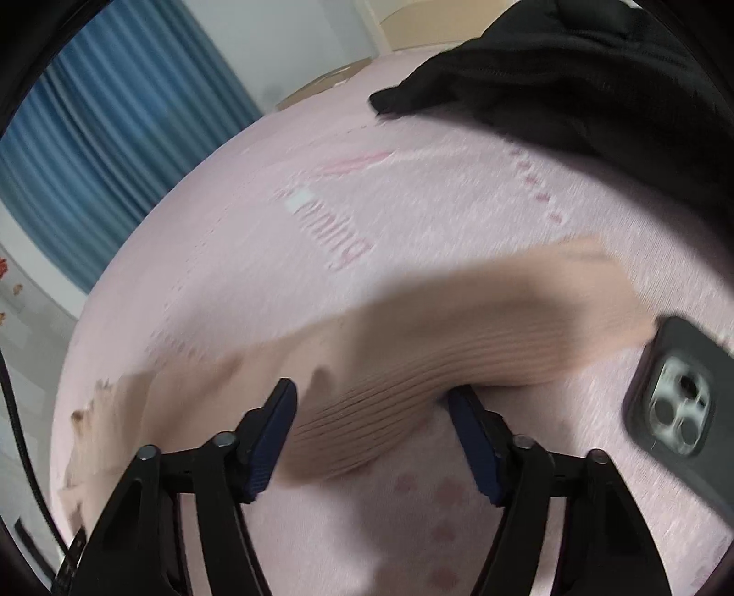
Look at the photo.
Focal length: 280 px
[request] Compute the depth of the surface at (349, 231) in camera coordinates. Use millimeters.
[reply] 208 millimeters.
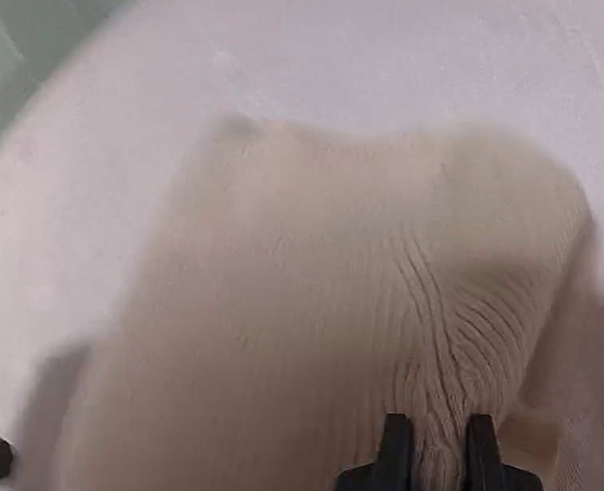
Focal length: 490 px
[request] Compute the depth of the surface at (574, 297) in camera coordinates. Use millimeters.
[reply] 170 millimeters.
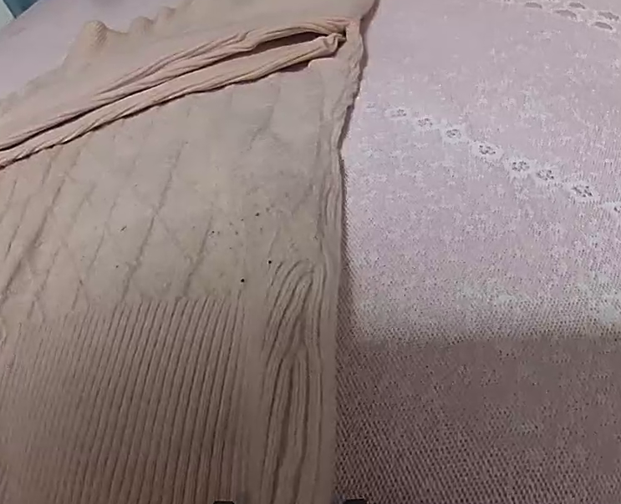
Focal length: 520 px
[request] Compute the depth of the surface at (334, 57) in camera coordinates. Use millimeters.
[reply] 274 millimeters.
